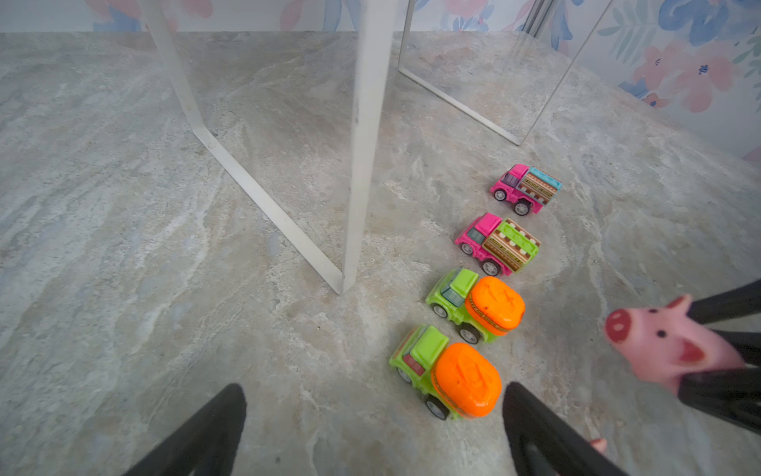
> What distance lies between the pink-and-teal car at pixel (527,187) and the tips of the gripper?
Around 22.1 centimeters, I'd say.
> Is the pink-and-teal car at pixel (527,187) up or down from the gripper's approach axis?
To aim directly at the pink-and-teal car at pixel (527,187), the end effector must shift, in its own frame, up.
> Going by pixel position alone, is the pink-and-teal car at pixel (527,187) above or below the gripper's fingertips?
The pink-and-teal car at pixel (527,187) appears above the gripper's fingertips in the picture.
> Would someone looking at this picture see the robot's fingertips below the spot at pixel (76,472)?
No.
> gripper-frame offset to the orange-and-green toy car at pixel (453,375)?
The fingertips will meet the orange-and-green toy car at pixel (453,375) after a gripper-frame move of 3.8 centimeters right, 2.0 centimeters down and 2.4 centimeters forward.
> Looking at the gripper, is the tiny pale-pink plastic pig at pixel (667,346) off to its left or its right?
Right for the tiny pale-pink plastic pig at pixel (667,346).
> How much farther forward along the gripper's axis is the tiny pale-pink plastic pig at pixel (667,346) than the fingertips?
1.9 centimeters forward.
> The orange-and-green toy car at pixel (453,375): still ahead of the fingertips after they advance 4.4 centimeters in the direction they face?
No
